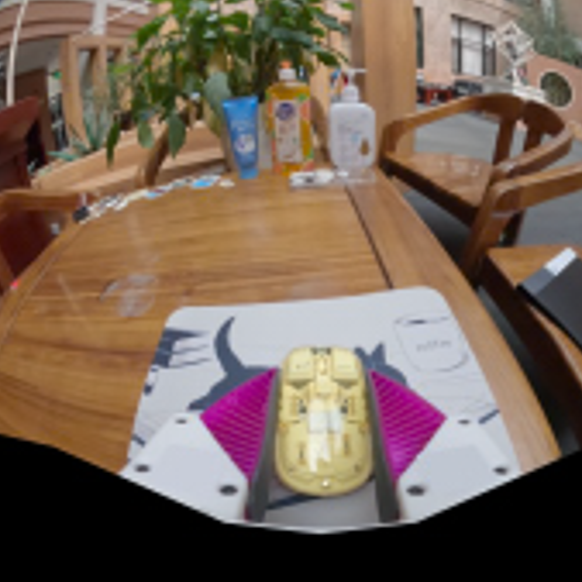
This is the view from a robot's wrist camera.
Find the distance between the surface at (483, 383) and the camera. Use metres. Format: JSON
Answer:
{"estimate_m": 0.178}
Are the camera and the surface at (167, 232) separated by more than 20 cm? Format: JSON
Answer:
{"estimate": true}
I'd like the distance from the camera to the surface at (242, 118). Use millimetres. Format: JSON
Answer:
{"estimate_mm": 486}
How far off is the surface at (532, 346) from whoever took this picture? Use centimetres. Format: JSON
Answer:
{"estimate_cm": 41.9}
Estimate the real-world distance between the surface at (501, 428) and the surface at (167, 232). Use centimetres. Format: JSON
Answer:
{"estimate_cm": 45.6}
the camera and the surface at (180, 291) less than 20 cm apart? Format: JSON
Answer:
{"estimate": false}
